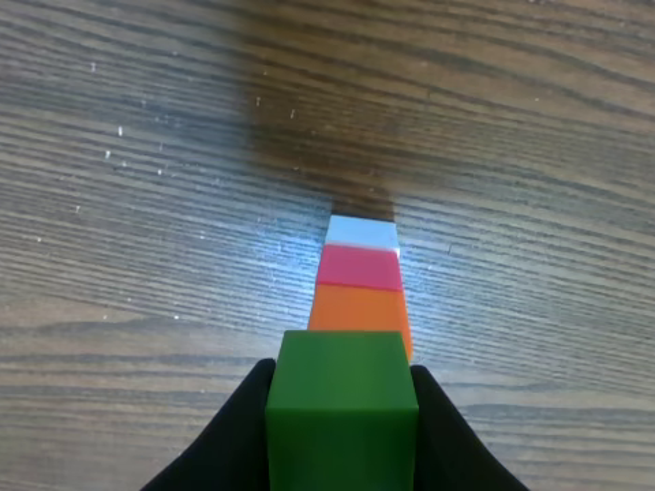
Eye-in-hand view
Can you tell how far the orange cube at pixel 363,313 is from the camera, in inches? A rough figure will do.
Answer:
~5 inches
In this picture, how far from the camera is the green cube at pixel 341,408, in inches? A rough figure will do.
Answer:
~3 inches
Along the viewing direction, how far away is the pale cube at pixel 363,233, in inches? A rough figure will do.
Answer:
~6 inches
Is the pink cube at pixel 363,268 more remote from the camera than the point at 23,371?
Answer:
no
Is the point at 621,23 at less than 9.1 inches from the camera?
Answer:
yes
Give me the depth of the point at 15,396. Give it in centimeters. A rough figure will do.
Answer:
~22 centimeters
